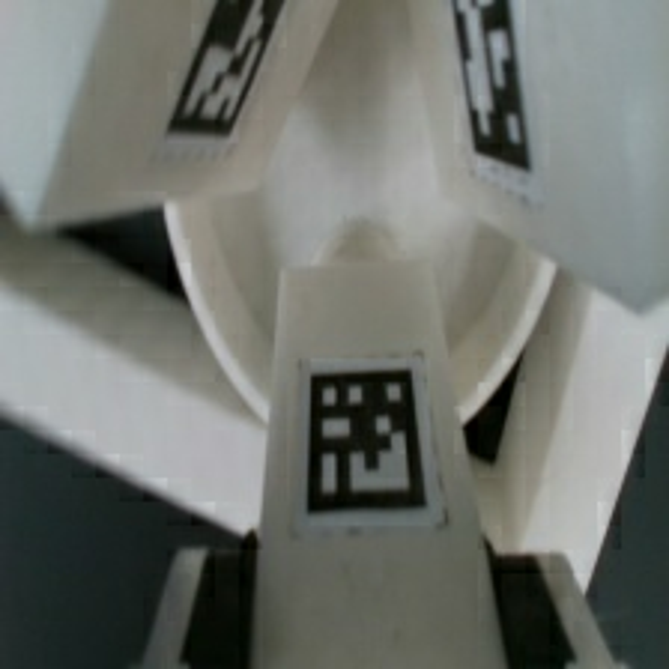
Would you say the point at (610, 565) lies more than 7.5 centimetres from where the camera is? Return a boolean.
true
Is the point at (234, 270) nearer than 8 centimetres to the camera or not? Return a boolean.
false
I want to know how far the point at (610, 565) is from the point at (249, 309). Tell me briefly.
13.1 centimetres
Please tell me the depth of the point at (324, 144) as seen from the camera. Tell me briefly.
13.6 centimetres or so.
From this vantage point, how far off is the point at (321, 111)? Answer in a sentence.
I'd estimate 13.4 centimetres.
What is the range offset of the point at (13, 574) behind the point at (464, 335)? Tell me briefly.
Around 5.2 centimetres deeper.
